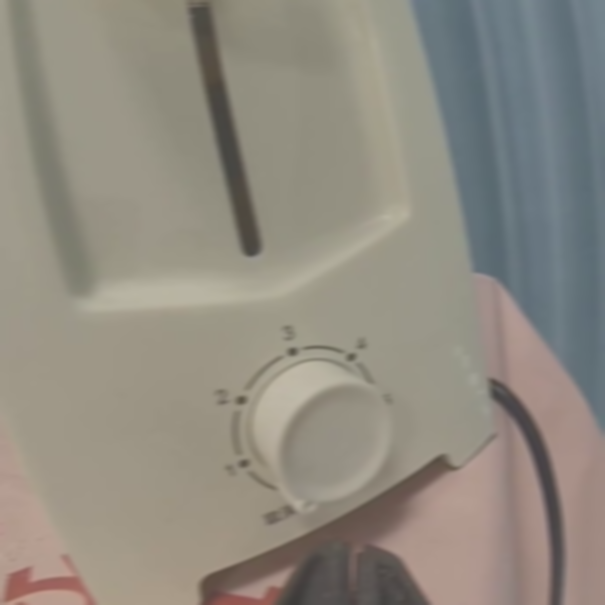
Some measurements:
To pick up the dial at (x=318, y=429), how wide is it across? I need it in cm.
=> approx. 2.9 centimeters
